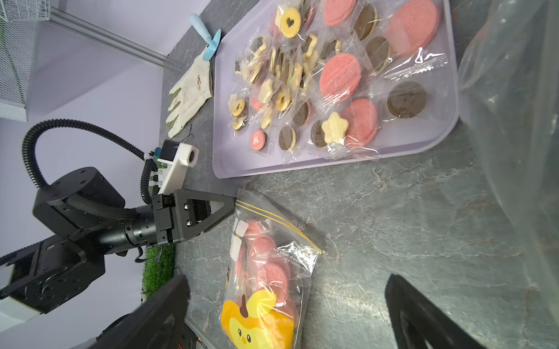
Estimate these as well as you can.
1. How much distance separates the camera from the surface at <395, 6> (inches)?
Somewhere near 7.6 in.
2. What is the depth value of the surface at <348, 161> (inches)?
8.4 in.
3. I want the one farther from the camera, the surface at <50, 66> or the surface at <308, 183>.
The surface at <50, 66> is further.
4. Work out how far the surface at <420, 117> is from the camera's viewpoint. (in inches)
Approximately 6.9 in.
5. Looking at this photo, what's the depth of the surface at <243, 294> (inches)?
Maybe 10.7 in.
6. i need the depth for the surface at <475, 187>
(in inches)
About 6.1 in.
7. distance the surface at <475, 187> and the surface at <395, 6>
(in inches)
Roughly 6.7 in in a straight line.
